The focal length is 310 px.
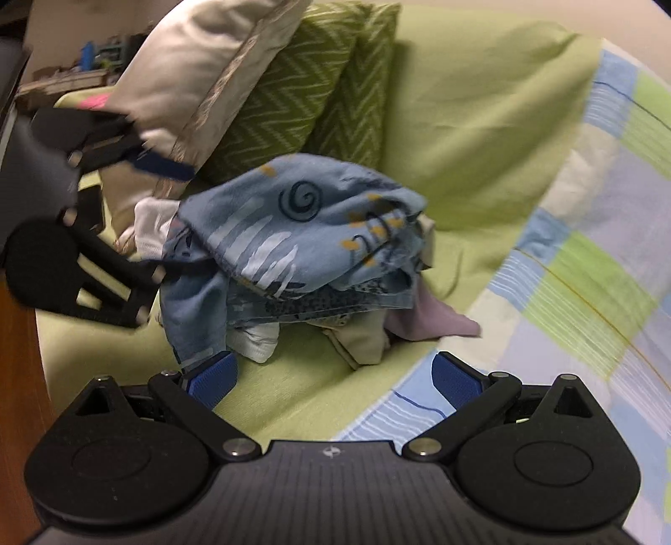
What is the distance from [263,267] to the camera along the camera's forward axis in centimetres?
19.4

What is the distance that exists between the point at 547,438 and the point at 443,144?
0.48 metres

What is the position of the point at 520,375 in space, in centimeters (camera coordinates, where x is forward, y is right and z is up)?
(27.1, 19.2, -9.5)

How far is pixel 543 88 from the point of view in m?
0.30

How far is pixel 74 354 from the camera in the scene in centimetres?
18.7

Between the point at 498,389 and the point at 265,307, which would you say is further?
the point at 265,307

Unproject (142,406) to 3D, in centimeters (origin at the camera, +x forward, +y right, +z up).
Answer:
(7.6, -5.7, -3.7)

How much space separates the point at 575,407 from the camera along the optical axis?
66 millimetres

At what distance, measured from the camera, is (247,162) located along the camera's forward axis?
0.41m

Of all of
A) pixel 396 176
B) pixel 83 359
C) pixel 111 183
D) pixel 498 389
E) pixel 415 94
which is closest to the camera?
pixel 498 389

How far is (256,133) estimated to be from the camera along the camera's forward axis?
15.48 inches

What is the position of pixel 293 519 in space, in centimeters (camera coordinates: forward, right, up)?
(3.8, -0.6, -3.6)

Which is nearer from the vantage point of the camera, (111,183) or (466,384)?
(466,384)

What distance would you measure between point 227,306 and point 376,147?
0.40 metres

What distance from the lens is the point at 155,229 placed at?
28.0 cm

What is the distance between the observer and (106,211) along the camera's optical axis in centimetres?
34.5

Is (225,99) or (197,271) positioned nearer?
(197,271)

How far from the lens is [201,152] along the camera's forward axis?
0.32 meters

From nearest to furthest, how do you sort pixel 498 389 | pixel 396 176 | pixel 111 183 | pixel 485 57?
pixel 498 389 < pixel 111 183 < pixel 485 57 < pixel 396 176

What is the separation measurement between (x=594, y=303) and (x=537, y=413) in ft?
1.24

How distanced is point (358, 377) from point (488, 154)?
37.3 cm

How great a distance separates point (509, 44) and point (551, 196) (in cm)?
24.7

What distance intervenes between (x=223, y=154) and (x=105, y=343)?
310 mm
